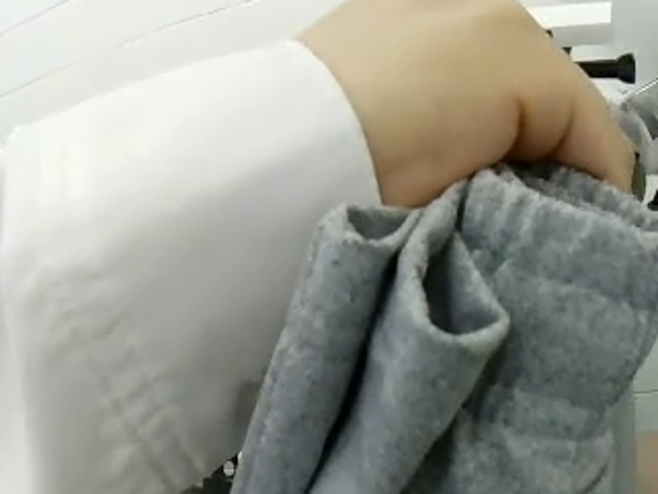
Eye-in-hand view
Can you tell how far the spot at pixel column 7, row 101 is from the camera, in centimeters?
Looks like 212.6 cm.
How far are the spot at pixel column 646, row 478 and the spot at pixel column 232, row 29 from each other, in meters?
They're about 1.508 m apart.
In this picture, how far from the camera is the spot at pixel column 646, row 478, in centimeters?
Looks like 70.0 cm.
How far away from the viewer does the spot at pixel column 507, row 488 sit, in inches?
Somewhere near 4.5 in.
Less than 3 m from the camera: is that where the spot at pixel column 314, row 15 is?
Yes.
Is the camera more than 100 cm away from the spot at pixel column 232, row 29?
Yes.
